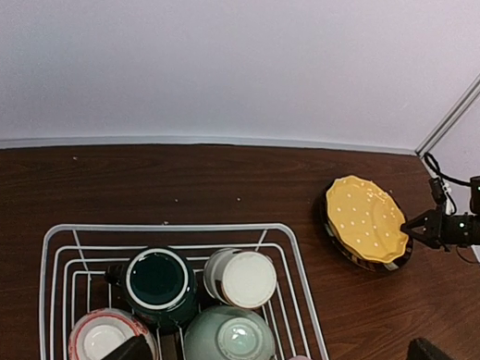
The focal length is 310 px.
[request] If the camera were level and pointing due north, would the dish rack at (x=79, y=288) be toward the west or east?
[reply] west
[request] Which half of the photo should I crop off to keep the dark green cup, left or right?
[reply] right
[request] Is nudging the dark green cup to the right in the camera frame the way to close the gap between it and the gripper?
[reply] yes
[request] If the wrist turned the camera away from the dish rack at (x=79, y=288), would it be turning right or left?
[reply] right
